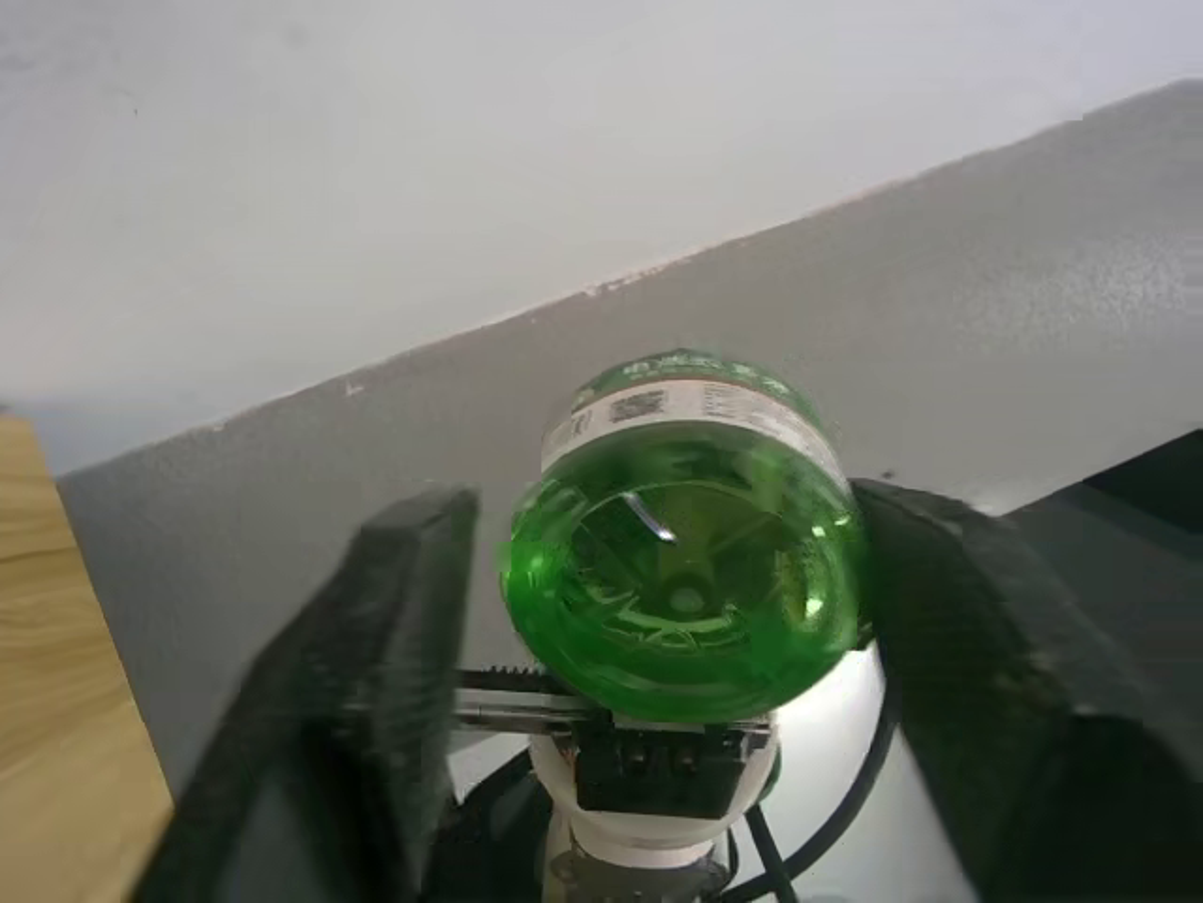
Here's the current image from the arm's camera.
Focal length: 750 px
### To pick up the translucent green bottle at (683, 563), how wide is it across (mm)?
42 millimetres.

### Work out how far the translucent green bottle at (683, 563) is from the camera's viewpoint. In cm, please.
9.2 centimetres.

